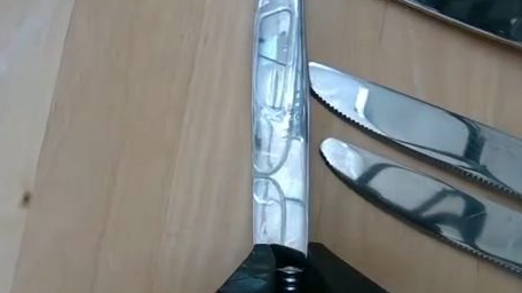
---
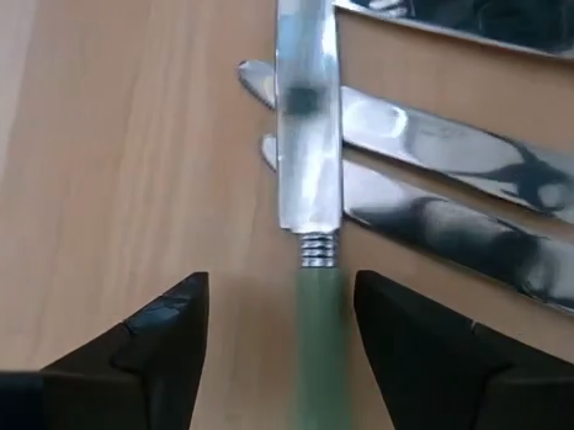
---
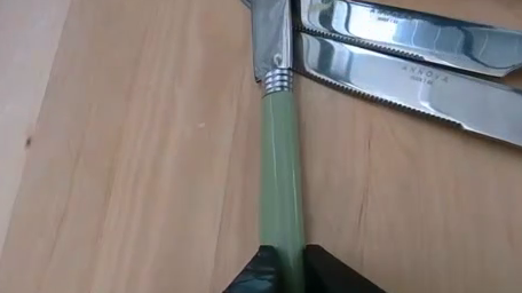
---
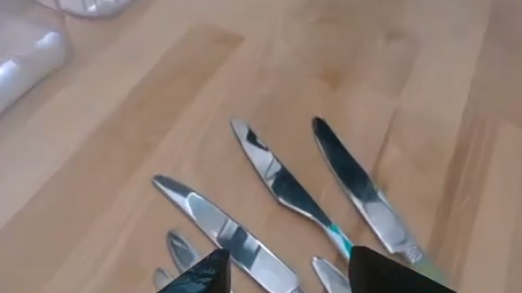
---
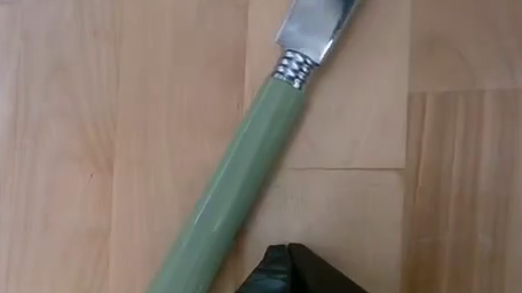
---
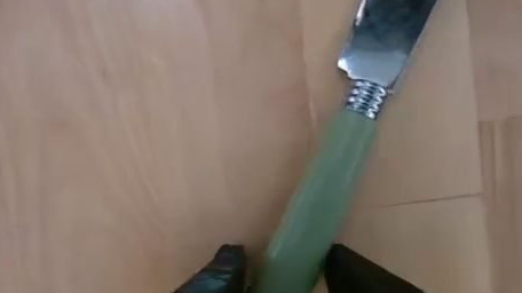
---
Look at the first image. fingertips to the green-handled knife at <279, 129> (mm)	40
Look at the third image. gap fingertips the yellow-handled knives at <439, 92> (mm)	61
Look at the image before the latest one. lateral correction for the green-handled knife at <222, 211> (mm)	18 to the left
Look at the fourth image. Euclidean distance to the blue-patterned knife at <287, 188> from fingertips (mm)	132
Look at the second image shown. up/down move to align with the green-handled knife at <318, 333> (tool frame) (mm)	9 down
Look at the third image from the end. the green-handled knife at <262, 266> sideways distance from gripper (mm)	5 to the left
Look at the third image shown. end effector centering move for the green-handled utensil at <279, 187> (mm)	3 to the left / 26 up
